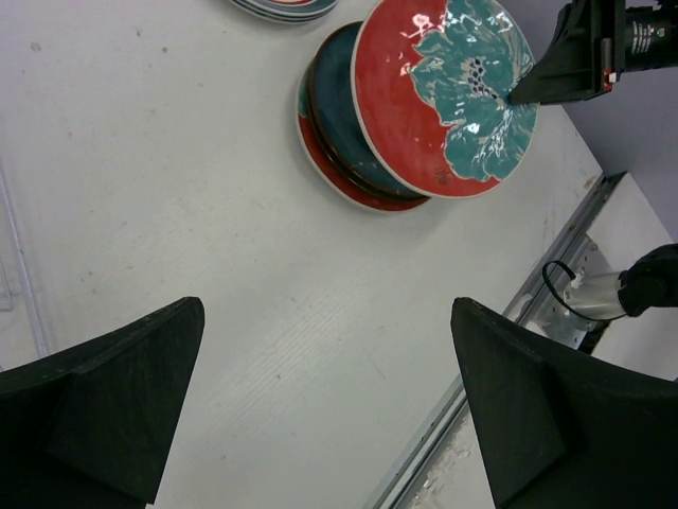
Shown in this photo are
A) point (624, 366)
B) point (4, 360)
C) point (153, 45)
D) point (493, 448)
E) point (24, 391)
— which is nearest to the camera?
point (24, 391)

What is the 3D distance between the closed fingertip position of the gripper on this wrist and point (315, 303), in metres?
0.292

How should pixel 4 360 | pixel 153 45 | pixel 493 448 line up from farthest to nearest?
pixel 153 45 → pixel 4 360 → pixel 493 448

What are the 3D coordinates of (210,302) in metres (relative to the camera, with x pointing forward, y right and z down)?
(0.392, -0.125, 0.041)

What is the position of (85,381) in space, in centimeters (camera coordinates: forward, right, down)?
(8.2, -5.2, 2.4)

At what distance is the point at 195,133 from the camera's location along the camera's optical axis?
41.1 centimetres

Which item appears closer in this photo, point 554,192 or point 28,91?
point 28,91

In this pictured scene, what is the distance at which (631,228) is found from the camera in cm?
72.2

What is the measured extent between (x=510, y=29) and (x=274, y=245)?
335 millimetres

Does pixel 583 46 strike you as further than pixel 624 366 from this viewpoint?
No

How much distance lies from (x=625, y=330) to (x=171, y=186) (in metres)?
0.710

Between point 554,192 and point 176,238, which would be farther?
point 554,192

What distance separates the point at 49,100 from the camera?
35.7cm

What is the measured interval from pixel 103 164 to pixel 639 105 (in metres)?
0.783

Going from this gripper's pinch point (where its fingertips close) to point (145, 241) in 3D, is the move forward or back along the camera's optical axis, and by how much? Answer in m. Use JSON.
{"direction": "forward", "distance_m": 0.225}

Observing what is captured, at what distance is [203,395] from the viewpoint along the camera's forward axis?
1.233 ft

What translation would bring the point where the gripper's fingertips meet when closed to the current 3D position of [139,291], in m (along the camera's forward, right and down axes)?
(0.216, -0.174, 0.011)

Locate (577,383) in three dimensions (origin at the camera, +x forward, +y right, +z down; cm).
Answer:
(7.2, 4.1, 2.2)

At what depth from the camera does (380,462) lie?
0.443 m

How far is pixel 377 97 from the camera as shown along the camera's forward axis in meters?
0.390

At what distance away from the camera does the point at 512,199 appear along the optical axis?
60.5 cm

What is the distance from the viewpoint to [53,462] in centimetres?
7.4

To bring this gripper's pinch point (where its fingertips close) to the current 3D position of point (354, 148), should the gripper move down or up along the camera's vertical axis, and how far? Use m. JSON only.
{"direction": "up", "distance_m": 0.129}

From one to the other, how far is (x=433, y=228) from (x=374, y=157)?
151 mm

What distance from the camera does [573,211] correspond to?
67.0cm

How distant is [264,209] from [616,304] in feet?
1.576

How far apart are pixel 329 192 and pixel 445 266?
178 millimetres
